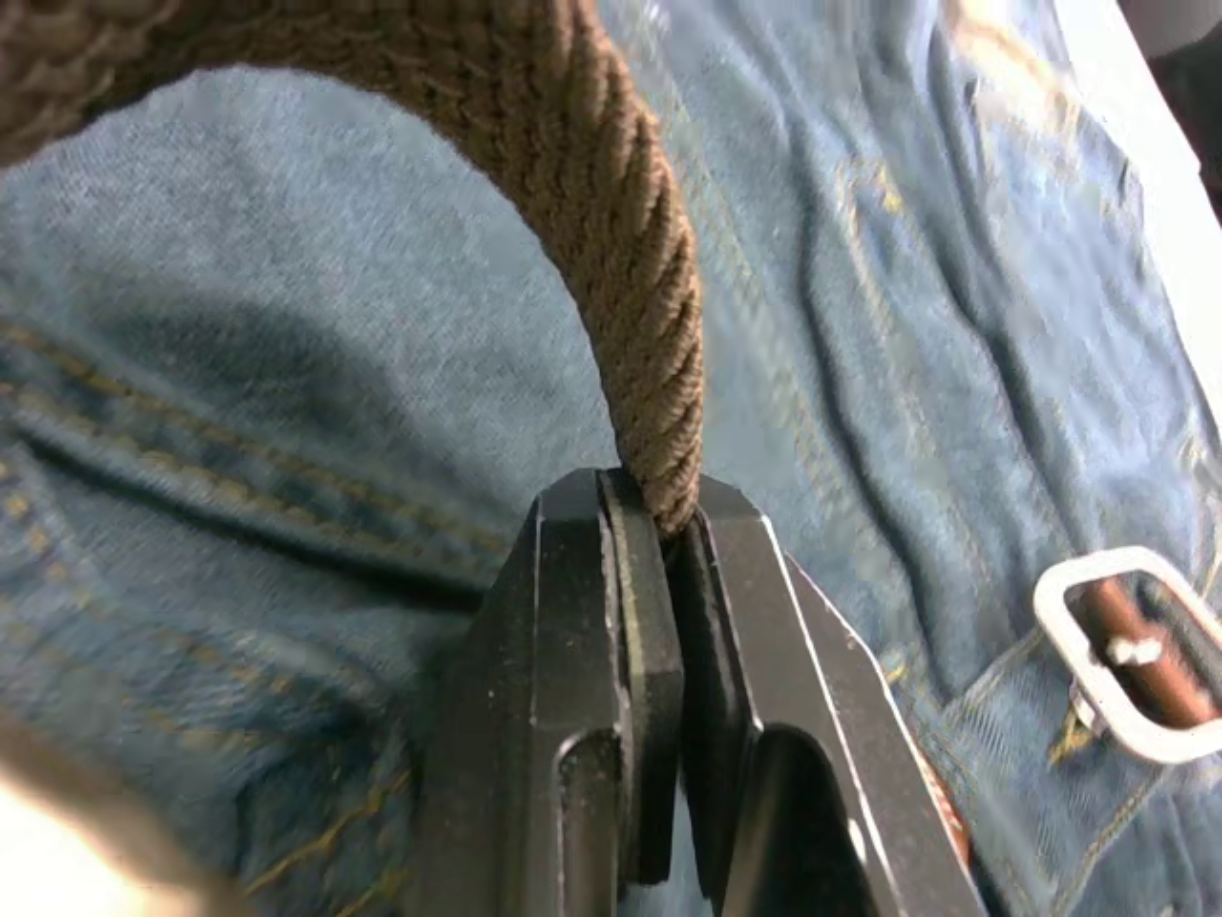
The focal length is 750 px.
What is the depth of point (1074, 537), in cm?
21.2
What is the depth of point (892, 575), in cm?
16.8
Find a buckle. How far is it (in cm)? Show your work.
Location: (1110, 640)
Edges: (1101, 552), (1186, 760)
Size in the image = √((1186 - 1101)² + (760 - 552)²) = 225 px
Physical size ≈ 5.6 cm
Depth = focal length · physical size / size in the image = 750 · 5.6 / 225 = 18.7 cm
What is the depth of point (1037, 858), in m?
0.155
